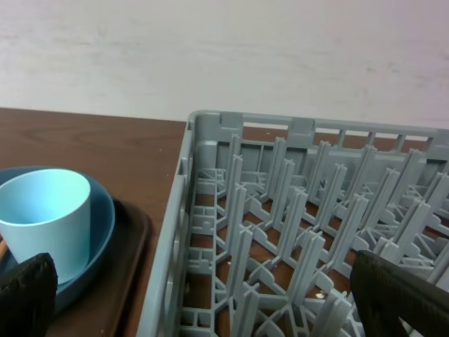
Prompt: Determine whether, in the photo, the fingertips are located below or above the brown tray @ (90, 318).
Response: above

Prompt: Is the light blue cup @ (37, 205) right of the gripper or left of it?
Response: left

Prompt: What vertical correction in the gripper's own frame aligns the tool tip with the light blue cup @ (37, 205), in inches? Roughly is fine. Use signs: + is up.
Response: -3

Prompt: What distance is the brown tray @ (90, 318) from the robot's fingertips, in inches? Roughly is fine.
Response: 8

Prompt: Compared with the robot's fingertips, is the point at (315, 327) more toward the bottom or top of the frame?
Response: bottom

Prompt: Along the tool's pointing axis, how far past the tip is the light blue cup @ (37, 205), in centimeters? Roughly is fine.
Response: 17

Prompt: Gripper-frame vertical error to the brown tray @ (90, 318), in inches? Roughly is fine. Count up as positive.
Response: -6

